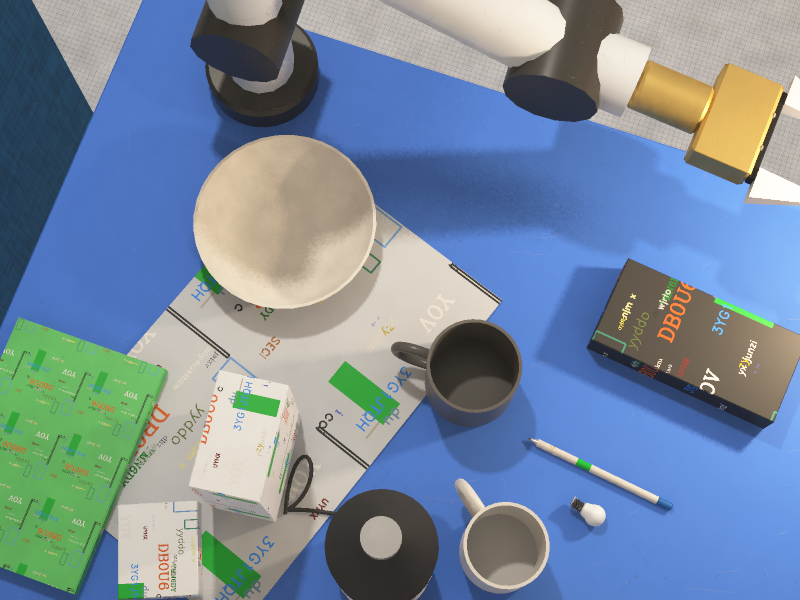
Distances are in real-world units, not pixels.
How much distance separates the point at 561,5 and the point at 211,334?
0.458m

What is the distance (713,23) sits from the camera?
242.3 cm

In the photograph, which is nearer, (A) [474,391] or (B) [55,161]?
(A) [474,391]

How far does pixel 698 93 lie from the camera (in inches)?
46.23

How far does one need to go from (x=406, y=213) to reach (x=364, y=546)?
47.3 cm

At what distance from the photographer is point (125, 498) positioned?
4.164 ft

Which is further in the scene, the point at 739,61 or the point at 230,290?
the point at 739,61

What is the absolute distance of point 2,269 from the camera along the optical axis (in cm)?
179.5

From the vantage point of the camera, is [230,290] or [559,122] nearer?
[230,290]

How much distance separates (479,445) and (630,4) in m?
1.372

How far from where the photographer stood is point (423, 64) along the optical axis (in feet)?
7.870

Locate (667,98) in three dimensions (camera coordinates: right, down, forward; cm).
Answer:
(23.4, -17.6, 117.5)

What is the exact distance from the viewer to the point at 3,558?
1.240 m

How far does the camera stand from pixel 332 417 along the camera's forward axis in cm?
129.1

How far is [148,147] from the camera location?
1364mm

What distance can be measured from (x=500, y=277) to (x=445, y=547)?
0.886 feet

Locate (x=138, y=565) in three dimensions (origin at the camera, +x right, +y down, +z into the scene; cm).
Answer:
(-23.9, 24.2, 122.5)
